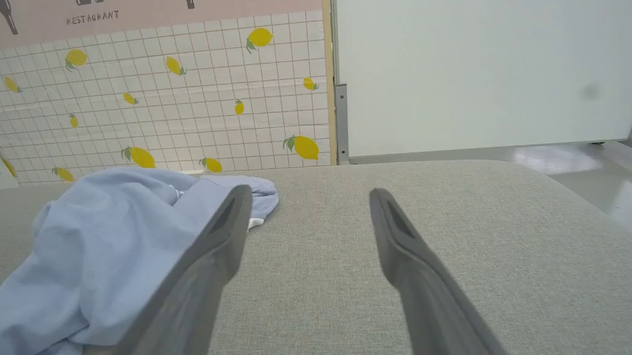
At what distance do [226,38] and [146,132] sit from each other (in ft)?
1.430

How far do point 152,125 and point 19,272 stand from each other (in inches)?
34.67

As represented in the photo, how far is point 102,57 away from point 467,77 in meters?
1.238

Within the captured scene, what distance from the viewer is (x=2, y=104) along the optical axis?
3.094 feet

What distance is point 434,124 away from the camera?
3.835ft

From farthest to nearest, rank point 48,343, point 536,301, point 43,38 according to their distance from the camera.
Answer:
point 43,38 > point 536,301 > point 48,343

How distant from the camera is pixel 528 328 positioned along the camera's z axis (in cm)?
24.1

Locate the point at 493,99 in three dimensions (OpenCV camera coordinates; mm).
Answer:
(660, -291, 1122)

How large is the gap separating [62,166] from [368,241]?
1.271m

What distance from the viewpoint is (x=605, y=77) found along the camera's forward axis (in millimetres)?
1083

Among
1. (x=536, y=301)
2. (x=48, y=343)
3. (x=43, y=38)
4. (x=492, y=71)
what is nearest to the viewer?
(x=48, y=343)

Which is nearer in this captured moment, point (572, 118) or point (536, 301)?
point (536, 301)

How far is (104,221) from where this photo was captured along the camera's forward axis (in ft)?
0.804

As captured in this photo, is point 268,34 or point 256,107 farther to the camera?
point 256,107

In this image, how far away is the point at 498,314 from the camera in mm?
251

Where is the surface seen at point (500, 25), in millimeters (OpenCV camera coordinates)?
(625, -515, 1002)

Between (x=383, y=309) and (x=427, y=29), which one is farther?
(x=427, y=29)

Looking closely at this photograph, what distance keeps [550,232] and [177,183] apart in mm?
423

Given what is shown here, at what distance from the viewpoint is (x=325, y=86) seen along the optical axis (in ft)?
3.030

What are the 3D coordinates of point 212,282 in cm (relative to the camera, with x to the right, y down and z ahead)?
(-2.6, 2.6, 7.4)

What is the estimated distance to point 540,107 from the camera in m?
1.139

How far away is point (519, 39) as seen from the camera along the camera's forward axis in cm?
102.3

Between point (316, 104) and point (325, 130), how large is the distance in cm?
9.5
